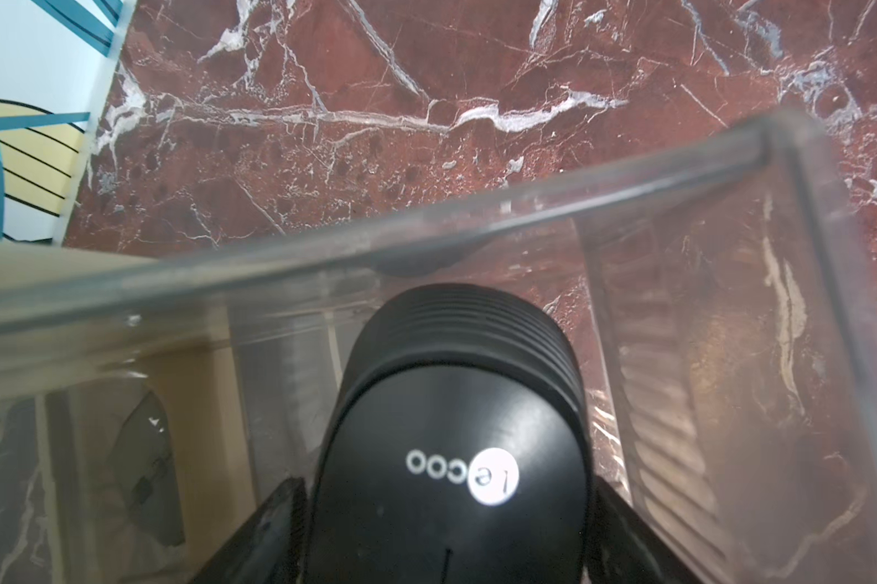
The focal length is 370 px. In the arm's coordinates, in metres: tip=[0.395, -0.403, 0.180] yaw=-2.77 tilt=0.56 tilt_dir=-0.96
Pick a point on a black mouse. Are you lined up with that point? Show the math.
Black mouse: pixel (456, 390)
Going straight down, the gripper lands at: (441, 492)
Gap right in the image ≈ 0.006 m
Gap up in the image ≈ 0.028 m
Image right, in the arm's axes = (cos(yaw), sin(yaw)) = (cos(-2.77), sin(-2.77)) = (-0.932, -0.363)
Image up, in the arm's axes = (-sin(yaw), cos(yaw)) = (0.363, -0.932)
Move = gap right × image right + gap up × image up = 0.006 × (-0.932, -0.363) + 0.028 × (0.363, -0.932) = (0.005, -0.028) m
New position = tip + move = (0.395, -0.403) + (0.005, -0.028) = (0.400, -0.431) m
Length of the move = √(0.005² + (-0.028)²) = 0.028 m
Lined up (within 0.02 m)? 0.028 ≥ 0.02, so no
